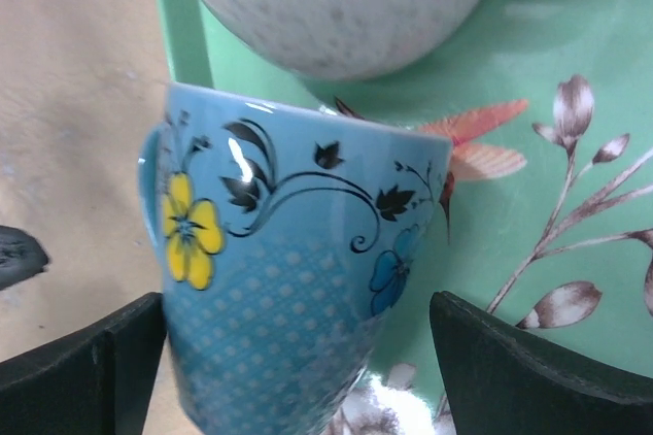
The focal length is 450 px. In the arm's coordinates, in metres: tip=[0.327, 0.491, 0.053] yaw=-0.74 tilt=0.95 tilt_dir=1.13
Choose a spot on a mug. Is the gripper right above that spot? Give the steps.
Mug: pixel (289, 193)
Spot straight below the gripper: (298, 300)
Error right in the image: about 0.019 m, after correcting for the viewing angle (in raw pixels, the point is left of the landing spot)
Error up in the image: about 0.030 m
Image right, in the arm's axes = (cos(yaw), sin(yaw)) = (cos(-0.74), sin(-0.74)) = (0.738, -0.674)
Image up, in the arm's axes = (-sin(yaw), cos(yaw)) = (0.674, 0.738)
Move = error right * image right + error up * image up = 0.019 * (0.738, -0.674) + 0.030 * (0.674, 0.738) = (0.034, 0.009) m
Goal = tip + move = (0.327, 0.491) + (0.034, 0.009) = (0.361, 0.500) m
Length of the move = sqrt(0.034^2 + 0.009^2) = 0.035 m
Lined up (within 0.02 m)? 0.035 >= 0.02, so no
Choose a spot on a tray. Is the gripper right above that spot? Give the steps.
Tray: pixel (556, 74)
Spot straight below the gripper: (298, 300)
Error right in the image: about 0.081 m
Error up in the image: about 0.075 m
Image right, in the arm's axes = (cos(yaw), sin(yaw)) = (cos(-0.74), sin(-0.74)) = (0.738, -0.674)
Image up, in the arm's axes = (-sin(yaw), cos(yaw)) = (0.674, 0.738)
Move = error right * image right + error up * image up = 0.081 * (0.738, -0.674) + 0.075 * (0.674, 0.738) = (0.110, 0.001) m
Goal = tip + move = (0.327, 0.491) + (0.110, 0.001) = (0.437, 0.492) m
Length of the move = sqrt(0.110^2 + 0.001^2) = 0.110 m
Lined up (within 0.02 m)? 0.110 >= 0.02, so no
